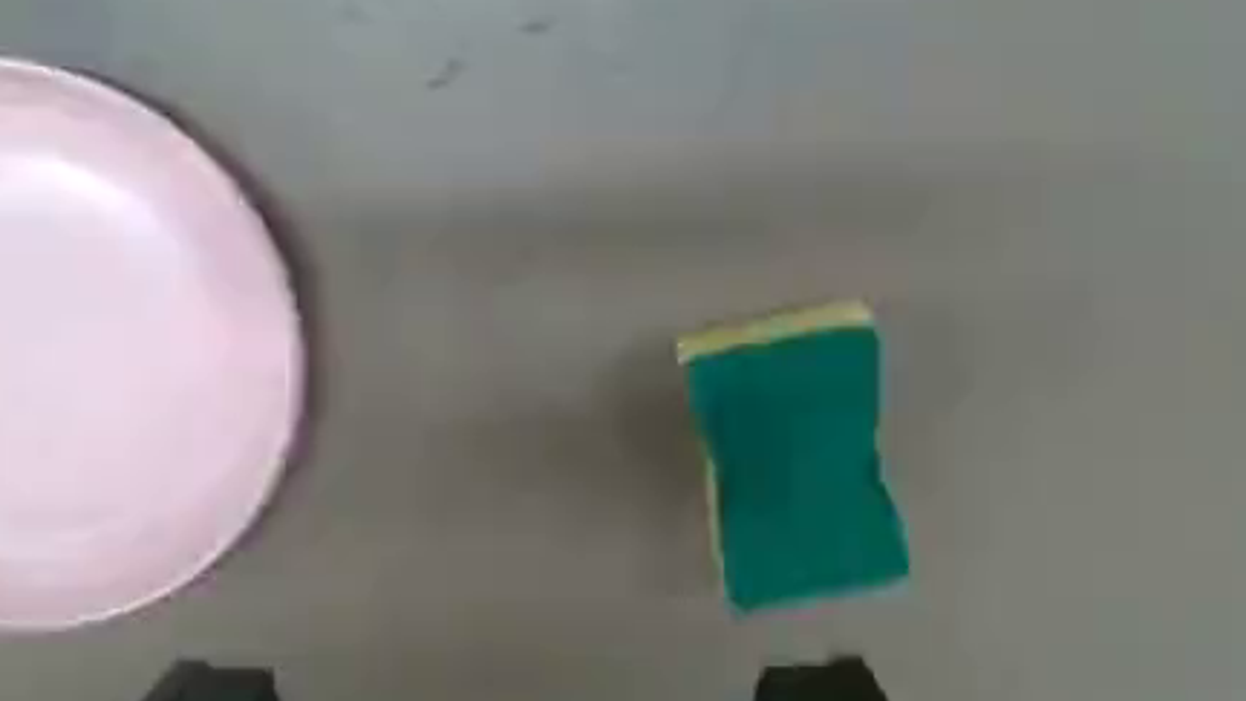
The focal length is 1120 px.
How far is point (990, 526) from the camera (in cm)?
43.6
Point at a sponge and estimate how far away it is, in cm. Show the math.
Pixel: (780, 385)
Edge pixels: (773, 318), (824, 596)
Span in pixels = sqrt((824 - 773)**2 + (596 - 318)**2) = 283 px
Real span ~ 10.5 cm
Distance from the camera = focal length * real span / span in pixels = 1120 * 10.5 / 283 = 41.6 cm
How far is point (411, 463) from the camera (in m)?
0.417
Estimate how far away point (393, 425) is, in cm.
41.4
